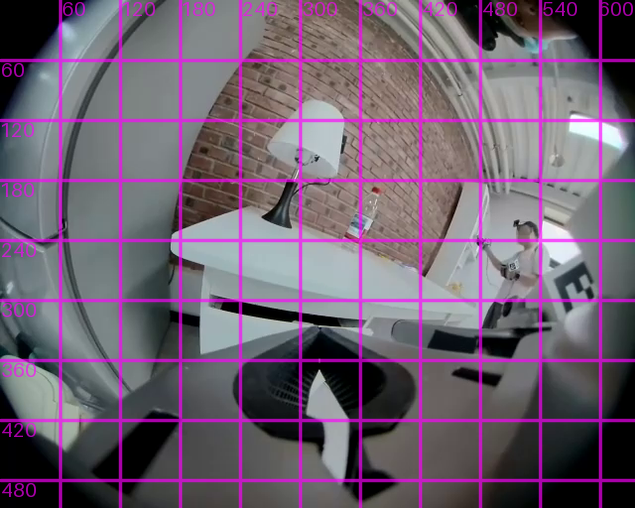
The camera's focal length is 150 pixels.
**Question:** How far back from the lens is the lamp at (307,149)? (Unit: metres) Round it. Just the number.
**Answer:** 0.31

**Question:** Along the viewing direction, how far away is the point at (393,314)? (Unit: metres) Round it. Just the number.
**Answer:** 0.34

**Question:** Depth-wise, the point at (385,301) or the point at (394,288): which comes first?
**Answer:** point at (385,301)

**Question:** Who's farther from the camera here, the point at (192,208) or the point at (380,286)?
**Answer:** point at (192,208)

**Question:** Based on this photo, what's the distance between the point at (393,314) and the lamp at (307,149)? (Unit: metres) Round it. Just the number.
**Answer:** 0.45

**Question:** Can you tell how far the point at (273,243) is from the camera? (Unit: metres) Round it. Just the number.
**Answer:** 0.25

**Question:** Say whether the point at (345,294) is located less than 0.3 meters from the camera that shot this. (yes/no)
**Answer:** Yes

